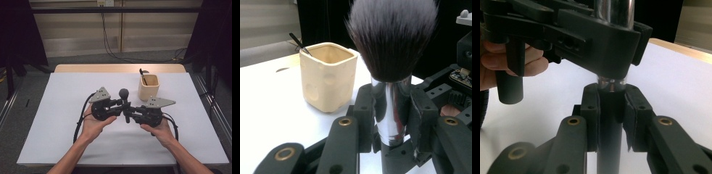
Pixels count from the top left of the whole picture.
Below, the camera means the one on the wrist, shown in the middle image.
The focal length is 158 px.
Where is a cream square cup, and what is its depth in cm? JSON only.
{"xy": [327, 77], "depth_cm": 25.4}
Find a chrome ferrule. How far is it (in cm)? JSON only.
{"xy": [391, 109], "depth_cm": 7.8}
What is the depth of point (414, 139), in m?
0.08
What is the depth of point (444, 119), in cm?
7.0
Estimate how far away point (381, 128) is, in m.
0.09
